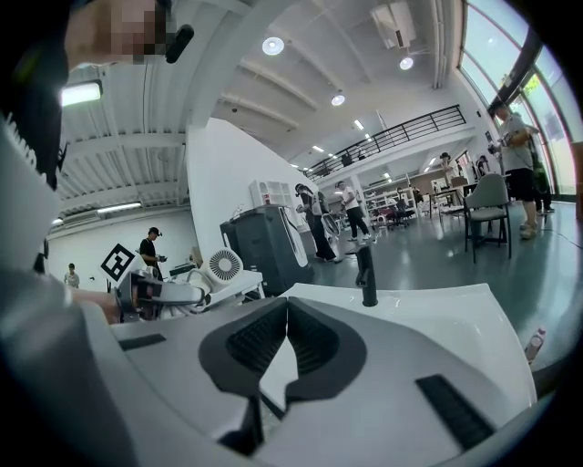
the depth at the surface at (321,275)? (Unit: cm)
about 177.8 centimetres
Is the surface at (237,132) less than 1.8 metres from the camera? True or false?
false
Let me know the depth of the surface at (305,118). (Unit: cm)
about 585.2 centimetres
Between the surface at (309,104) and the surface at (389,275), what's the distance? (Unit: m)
about 7.114 metres
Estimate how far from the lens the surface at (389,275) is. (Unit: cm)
about 127.0 centimetres
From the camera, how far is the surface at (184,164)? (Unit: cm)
about 195.6 centimetres
